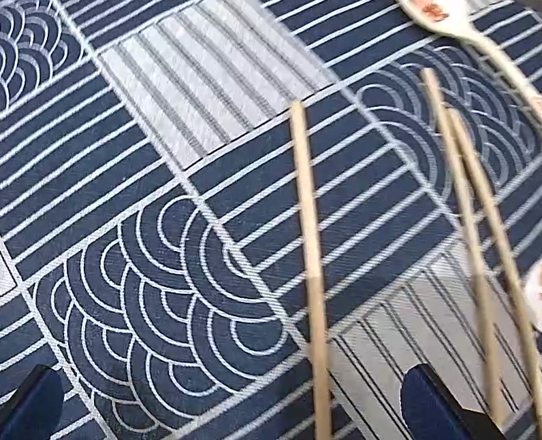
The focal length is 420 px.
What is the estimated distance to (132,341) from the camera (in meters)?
0.132

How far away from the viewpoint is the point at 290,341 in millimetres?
135

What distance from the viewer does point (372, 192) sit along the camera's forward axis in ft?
0.494

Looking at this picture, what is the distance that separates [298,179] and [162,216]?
0.163 ft

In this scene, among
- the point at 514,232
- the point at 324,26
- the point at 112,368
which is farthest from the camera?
the point at 324,26

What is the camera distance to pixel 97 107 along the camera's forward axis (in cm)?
15.5

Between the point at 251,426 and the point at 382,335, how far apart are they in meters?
0.054

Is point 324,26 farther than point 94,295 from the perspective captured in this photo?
Yes

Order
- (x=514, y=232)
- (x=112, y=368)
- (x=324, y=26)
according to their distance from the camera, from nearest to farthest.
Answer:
(x=112, y=368), (x=514, y=232), (x=324, y=26)

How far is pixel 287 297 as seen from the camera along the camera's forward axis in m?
0.139

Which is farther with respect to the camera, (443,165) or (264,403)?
(443,165)

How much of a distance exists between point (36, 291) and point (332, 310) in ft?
0.348

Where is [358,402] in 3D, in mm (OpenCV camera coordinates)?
(31, 61, 131)

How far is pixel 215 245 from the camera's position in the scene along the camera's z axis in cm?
14.2

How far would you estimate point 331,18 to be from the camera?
173mm

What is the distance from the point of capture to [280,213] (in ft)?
0.482

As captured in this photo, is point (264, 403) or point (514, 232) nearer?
point (264, 403)

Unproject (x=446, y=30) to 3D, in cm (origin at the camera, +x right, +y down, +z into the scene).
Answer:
(8.3, -8.9, 16.9)

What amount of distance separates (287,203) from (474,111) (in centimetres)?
9.6

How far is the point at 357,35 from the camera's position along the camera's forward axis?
17.1 centimetres

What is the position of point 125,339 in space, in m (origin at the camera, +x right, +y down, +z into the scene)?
(-0.049, 0.040, 0.132)

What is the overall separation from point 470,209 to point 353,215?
0.154 feet

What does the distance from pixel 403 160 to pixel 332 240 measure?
0.043 metres
